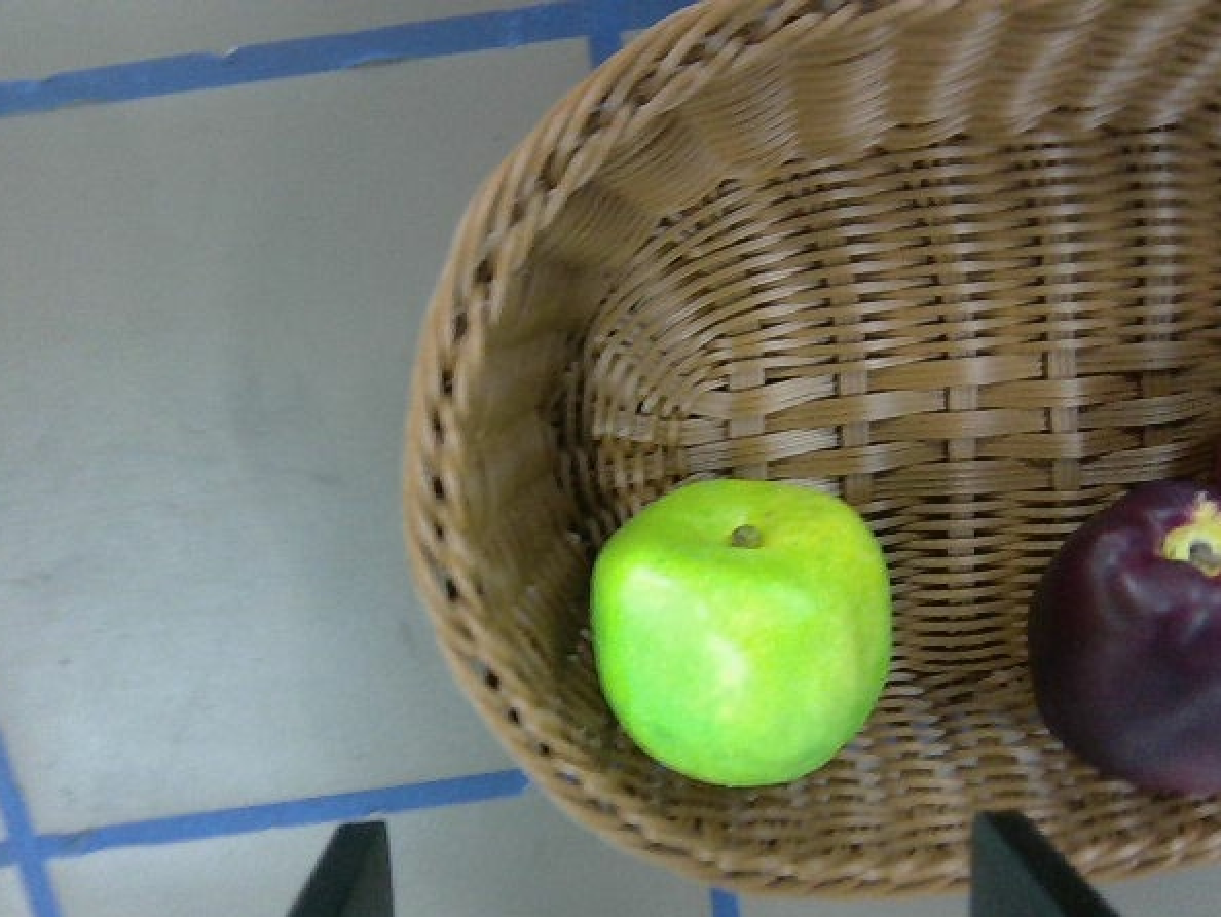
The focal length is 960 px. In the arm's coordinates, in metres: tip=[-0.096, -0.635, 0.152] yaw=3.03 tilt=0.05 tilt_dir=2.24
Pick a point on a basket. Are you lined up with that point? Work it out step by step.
Basket: pixel (930, 311)
Spot straight below the gripper: (640, 673)
Error right in the picture ≈ 0.093 m
Error up in the picture ≈ 0.090 m
Picture right, in the arm's axes = (cos(yaw), sin(yaw)) = (cos(3.03), sin(3.03)) = (-0.994, 0.111)
Picture up, in the arm's axes = (-sin(yaw), cos(yaw)) = (-0.111, -0.994)
Move = error right × picture right + error up × picture up = 0.093 × (-0.994, 0.111) + 0.090 × (-0.111, -0.994) = (-0.102, -0.079) m
New position = tip + move = (-0.096, -0.635) + (-0.102, -0.079) = (-0.198, -0.714) m
Distance to move = √((-0.102)² + (-0.079)²) = 0.129 m
Lined up (within 0.02 m)? 0.129 ≥ 0.02, so no
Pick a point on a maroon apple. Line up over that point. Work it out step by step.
Maroon apple: pixel (1158, 658)
Spot straight below the gripper: (640, 673)
Error right in the picture ≈ 0.136 m
Error up in the picture ≈ -0.002 m
Picture right, in the arm's axes = (cos(yaw), sin(yaw)) = (cos(3.03), sin(3.03)) = (-0.994, 0.111)
Picture up, in the arm's axes = (-sin(yaw), cos(yaw)) = (-0.111, -0.994)
Move = error right × picture right + error up × picture up = 0.136 × (-0.994, 0.111) + (-0.002) × (-0.111, -0.994) = (-0.135, 0.017) m
New position = tip + move = (-0.096, -0.635) + (-0.135, 0.017) = (-0.231, -0.618) m
Distance to move = √((-0.135)² + 0.017²) = 0.136 m
Lined up to begin with (within 0.02 m)? 0.136 ≥ 0.02, so no
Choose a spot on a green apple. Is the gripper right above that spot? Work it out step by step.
Green apple: pixel (741, 628)
Spot straight below the gripper: (640, 673)
Error right in the picture ≈ 0.025 m
Error up in the picture ≈ 0.013 m
Picture right, in the arm's axes = (cos(yaw), sin(yaw)) = (cos(3.03), sin(3.03)) = (-0.994, 0.111)
Picture up, in the arm's axes = (-sin(yaw), cos(yaw)) = (-0.111, -0.994)
Move = error right × picture right + error up × picture up = 0.025 × (-0.994, 0.111) + 0.013 × (-0.111, -0.994) = (-0.026, -0.010) m
New position = tip + move = (-0.096, -0.635) + (-0.026, -0.010) = (-0.122, -0.645) m
Distance to move = √((-0.026)² + (-0.010)²) = 0.028 m
Lined up (within 0.02 m)? 0.028 ≥ 0.02, so no
